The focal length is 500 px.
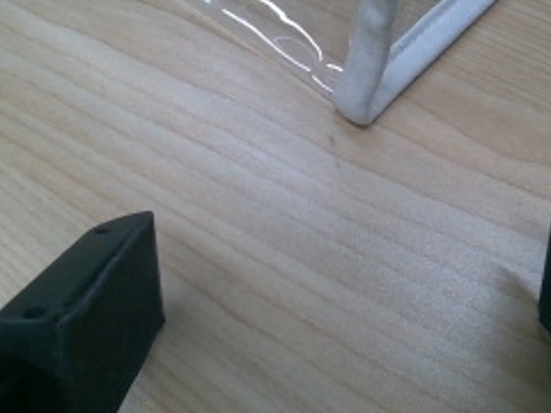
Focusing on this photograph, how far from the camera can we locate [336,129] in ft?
0.409

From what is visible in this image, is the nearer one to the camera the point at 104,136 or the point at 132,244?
the point at 132,244

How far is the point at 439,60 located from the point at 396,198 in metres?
0.046

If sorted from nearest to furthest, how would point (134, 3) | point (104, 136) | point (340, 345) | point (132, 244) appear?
point (132, 244) → point (340, 345) → point (104, 136) → point (134, 3)

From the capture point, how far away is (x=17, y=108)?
134 millimetres

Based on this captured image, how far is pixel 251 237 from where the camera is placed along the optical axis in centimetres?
11.2

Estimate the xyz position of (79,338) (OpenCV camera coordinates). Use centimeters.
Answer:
(-2.4, 1.6, 6.3)

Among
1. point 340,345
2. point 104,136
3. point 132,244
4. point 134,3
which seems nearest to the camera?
point 132,244

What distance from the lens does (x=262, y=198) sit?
11.6 cm

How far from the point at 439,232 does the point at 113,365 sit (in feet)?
0.236

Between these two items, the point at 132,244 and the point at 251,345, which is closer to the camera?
the point at 132,244

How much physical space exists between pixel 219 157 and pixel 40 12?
0.254 ft

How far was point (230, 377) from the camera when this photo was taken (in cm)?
9.8

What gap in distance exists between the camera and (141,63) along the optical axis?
13.9 centimetres

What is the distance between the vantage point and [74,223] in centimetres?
11.6

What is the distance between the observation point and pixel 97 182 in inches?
4.77

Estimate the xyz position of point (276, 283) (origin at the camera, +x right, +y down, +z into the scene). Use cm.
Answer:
(0.0, 1.6, 10.6)

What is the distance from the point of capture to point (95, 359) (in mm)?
67

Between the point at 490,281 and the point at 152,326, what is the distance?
0.070 meters

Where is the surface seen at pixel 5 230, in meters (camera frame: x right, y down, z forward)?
(-0.061, 0.005, 0.117)

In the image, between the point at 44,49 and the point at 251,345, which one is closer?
the point at 251,345

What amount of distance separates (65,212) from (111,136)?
2.2 cm
